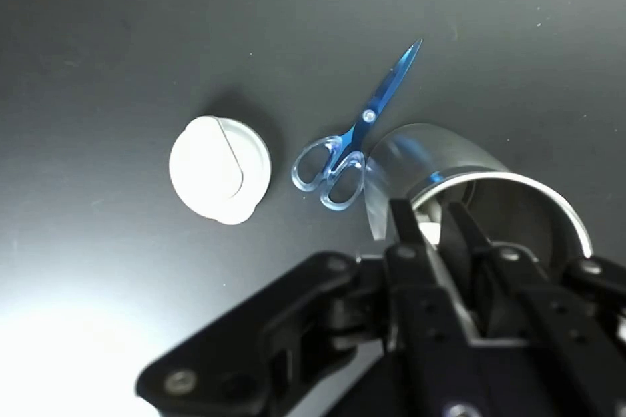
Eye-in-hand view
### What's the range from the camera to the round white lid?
Roughly 0.418 m

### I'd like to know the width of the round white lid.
Roughly 0.088 m

